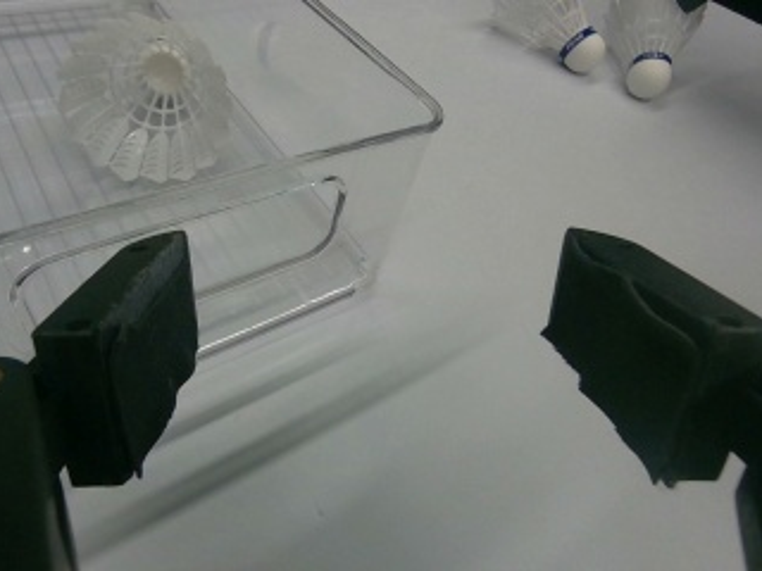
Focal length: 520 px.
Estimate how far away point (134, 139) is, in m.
0.224
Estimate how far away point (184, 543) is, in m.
0.138
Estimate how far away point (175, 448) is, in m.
0.154
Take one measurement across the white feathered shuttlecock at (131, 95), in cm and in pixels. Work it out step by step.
True size ≈ 6.7 cm
Opposite edges: (61, 91), (230, 103)
Size in the image = √((230 − 61)² + (103 − 91)²) = 169 px
